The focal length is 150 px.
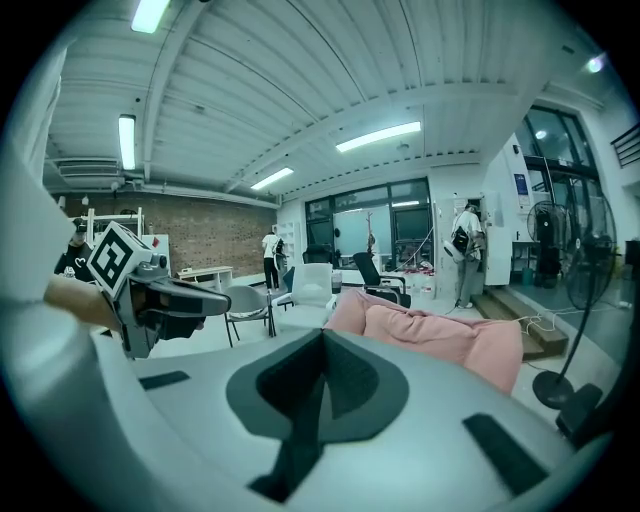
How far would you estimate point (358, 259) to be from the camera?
5.554ft

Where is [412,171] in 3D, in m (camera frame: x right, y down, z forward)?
(1.990, -1.876, 2.854)

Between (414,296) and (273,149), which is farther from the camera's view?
(414,296)

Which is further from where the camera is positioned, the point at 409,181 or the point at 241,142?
the point at 409,181

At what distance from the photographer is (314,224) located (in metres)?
4.732

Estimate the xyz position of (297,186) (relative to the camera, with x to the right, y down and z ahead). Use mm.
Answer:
(-794, -2060, 4275)

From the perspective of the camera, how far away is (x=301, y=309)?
5.044 ft

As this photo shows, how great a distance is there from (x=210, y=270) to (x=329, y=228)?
10.988ft

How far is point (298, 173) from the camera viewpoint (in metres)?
3.482

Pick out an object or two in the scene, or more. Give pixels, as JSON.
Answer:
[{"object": "dark strap", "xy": [299, 439]}]

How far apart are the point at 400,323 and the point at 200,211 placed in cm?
447.2

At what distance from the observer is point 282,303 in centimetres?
154.5

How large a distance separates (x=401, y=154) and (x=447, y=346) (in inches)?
141.25

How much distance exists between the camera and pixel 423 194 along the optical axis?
3.073 meters

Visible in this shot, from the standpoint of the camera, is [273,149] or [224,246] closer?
[273,149]

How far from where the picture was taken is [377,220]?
3.751 metres

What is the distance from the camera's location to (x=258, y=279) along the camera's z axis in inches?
177.45

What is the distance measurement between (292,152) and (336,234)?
250.5cm
